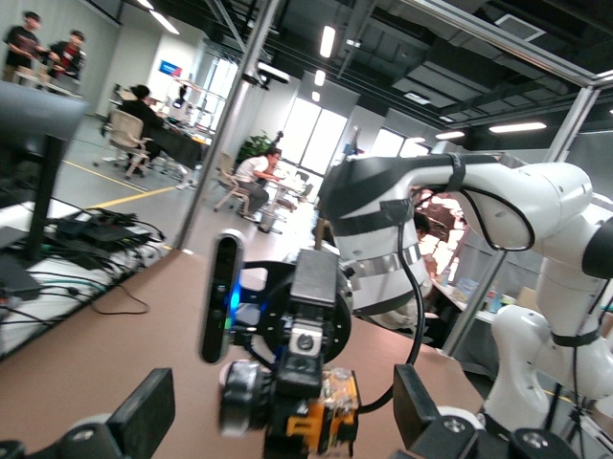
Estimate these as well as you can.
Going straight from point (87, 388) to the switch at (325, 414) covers 0.623 m.
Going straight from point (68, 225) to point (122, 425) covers 1.209 m.
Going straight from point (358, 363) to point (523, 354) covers 0.505 m.
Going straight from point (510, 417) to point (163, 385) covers 0.911 m.
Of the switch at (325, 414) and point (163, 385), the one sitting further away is the switch at (325, 414).
